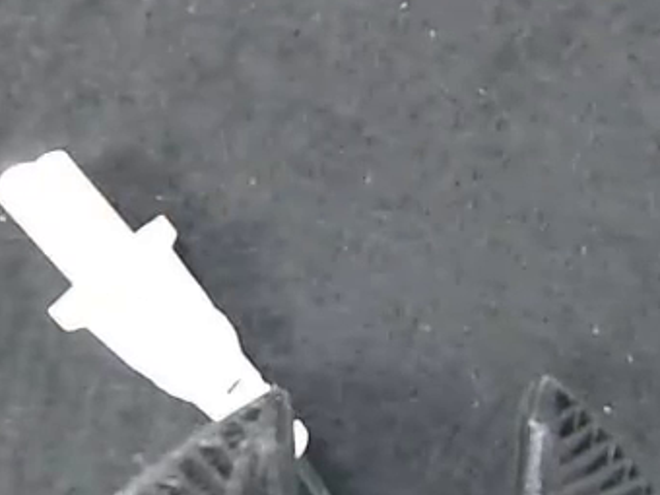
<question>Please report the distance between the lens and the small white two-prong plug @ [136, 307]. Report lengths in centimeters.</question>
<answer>12.5 centimeters</answer>
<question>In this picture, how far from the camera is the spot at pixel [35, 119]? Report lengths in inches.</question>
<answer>5.1 inches</answer>
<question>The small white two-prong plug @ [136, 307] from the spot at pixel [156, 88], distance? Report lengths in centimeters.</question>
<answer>3.2 centimeters</answer>
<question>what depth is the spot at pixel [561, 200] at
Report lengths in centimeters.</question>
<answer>13.2 centimeters</answer>
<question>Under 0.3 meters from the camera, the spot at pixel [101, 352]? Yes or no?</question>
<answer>yes</answer>
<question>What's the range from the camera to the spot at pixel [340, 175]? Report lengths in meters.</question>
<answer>0.132 meters</answer>
